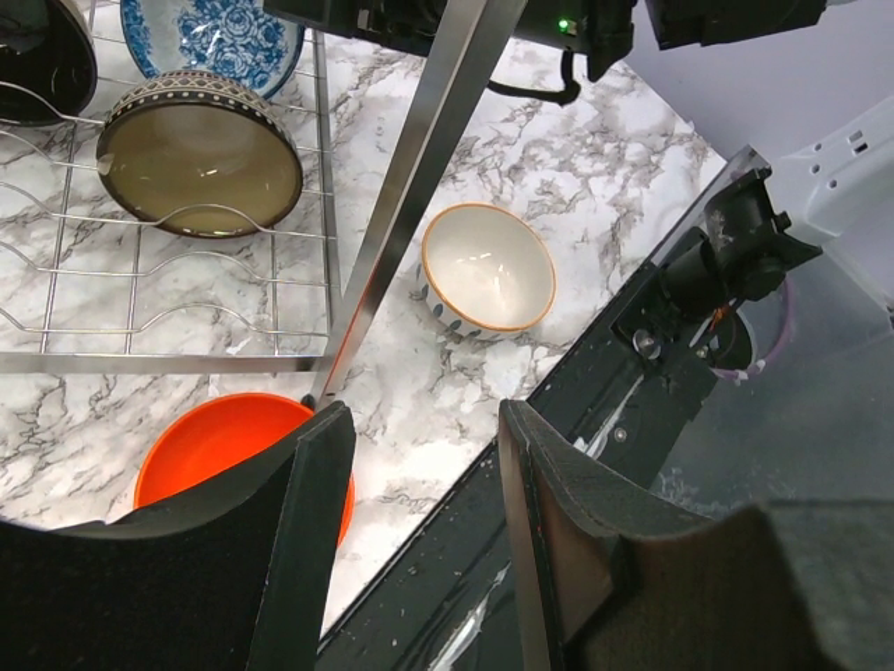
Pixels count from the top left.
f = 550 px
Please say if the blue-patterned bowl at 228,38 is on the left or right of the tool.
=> Left.
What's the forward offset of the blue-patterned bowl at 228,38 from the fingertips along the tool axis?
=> 34.7 centimetres.
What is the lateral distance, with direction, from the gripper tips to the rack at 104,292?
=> Left 22.2 centimetres.
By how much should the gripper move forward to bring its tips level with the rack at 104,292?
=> 17.7 centimetres.
